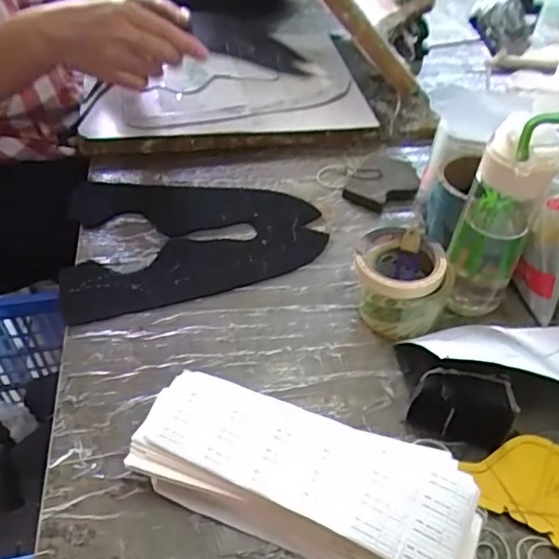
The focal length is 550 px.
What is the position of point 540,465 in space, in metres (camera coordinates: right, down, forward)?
(0.230, 0.164, 0.471)

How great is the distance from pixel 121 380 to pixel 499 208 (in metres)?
0.423

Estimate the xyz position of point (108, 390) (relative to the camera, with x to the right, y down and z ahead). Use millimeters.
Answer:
(-164, 107, 524)

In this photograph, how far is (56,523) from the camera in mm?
437

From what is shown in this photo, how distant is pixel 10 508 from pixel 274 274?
509mm

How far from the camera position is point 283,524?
1.394 feet

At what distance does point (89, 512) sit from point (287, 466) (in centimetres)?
16.9

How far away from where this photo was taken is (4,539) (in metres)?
0.725

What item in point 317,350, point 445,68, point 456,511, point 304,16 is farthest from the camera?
point 304,16

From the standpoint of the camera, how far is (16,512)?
2.492ft

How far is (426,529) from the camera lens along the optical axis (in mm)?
401

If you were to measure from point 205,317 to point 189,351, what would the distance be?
0.048 metres

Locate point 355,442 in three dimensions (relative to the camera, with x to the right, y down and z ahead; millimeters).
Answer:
(63, 135, 449)

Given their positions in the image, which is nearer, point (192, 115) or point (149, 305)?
point (149, 305)

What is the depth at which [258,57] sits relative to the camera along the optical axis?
65.0cm

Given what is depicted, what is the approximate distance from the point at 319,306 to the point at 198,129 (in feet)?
1.213

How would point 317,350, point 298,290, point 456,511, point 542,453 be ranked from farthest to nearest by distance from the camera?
point 298,290 → point 317,350 → point 542,453 → point 456,511

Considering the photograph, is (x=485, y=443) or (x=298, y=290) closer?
(x=485, y=443)

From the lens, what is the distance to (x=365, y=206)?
740 millimetres

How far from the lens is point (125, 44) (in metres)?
0.509

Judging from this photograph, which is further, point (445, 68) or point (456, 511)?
point (445, 68)

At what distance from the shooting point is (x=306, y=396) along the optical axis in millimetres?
527

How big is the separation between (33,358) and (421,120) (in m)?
0.760
